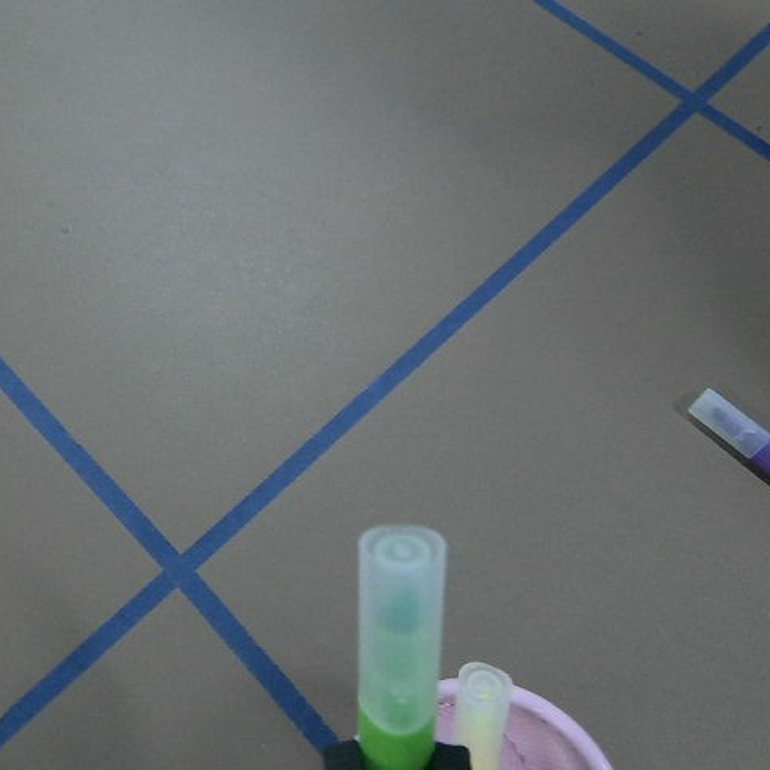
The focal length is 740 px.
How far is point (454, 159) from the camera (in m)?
0.427
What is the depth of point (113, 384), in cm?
37.2
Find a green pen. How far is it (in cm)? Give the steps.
Position in the image: (400, 557)
Edge pixels: (360, 648), (440, 648)
Size in the image = 440 - 360 = 80 px
Physical size ≈ 1.6 cm
Distance = focal length × physical size / size in the image = 740 × 1.6 / 80 = 14.8 cm
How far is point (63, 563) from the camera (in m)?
0.338
